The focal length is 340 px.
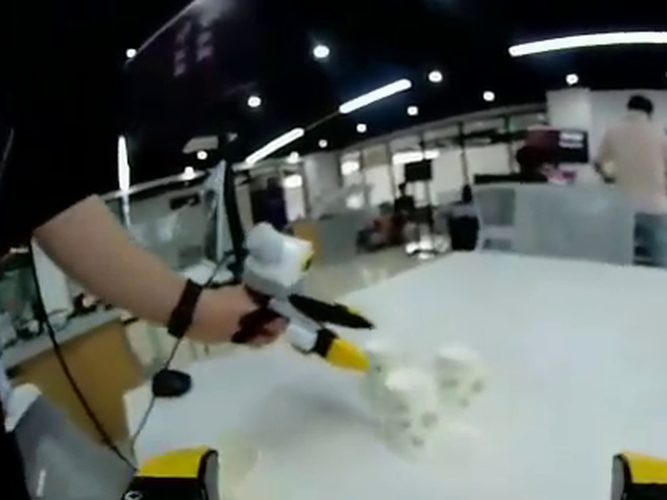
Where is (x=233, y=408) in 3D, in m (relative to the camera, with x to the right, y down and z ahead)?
(-0.162, 0.226, 0.454)

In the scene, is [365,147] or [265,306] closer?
[265,306]

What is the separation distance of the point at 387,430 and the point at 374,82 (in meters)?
5.02

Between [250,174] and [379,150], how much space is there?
2.33 metres

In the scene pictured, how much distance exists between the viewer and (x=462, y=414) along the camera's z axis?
334 millimetres

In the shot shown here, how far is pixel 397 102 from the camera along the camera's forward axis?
224.09 inches

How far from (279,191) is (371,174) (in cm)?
165.2

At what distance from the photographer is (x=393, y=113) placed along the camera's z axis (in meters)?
5.78

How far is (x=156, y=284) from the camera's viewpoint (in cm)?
33.2

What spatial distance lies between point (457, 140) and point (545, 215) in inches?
202.13

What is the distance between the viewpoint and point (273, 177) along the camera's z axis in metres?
5.93

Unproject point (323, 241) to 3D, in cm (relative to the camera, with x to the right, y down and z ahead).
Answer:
(-16.4, -15.1, 576.1)

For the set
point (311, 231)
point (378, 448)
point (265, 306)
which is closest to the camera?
point (378, 448)

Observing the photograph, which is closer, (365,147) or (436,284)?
(436,284)

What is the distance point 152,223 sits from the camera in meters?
5.74

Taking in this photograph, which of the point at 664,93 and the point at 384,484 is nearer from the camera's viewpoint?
the point at 384,484

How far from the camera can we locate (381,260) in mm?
5257

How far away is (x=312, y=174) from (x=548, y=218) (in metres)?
5.28

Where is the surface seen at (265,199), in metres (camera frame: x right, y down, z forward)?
(-1.245, -0.914, 5.968)

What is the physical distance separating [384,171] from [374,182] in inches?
10.34

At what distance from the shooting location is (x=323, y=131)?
597.1cm

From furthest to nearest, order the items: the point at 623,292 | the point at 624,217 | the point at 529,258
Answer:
the point at 529,258 → the point at 624,217 → the point at 623,292

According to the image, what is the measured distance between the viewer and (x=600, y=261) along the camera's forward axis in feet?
2.67
